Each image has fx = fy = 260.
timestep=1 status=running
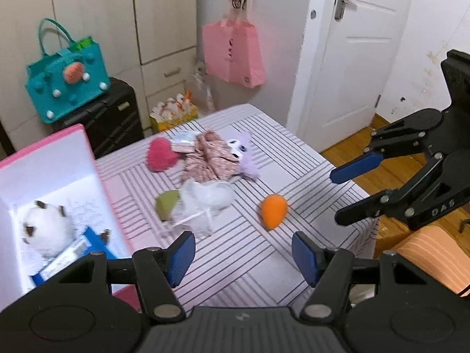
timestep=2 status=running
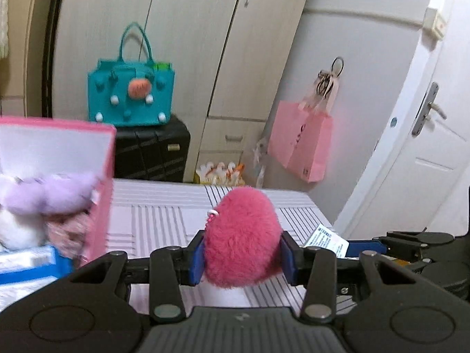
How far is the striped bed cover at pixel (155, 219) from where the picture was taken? 34.5 cm.
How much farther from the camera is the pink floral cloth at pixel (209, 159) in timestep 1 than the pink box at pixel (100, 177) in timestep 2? 17.9 cm.
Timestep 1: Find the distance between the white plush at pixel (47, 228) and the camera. 26.9 cm.
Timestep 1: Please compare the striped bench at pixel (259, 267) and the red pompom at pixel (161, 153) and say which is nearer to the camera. The striped bench.
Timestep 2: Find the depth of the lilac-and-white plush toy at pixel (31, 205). 17.9 cm.
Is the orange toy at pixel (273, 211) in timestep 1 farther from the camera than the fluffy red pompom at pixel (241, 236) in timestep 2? Yep.
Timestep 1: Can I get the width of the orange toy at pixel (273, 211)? 4.9 cm.
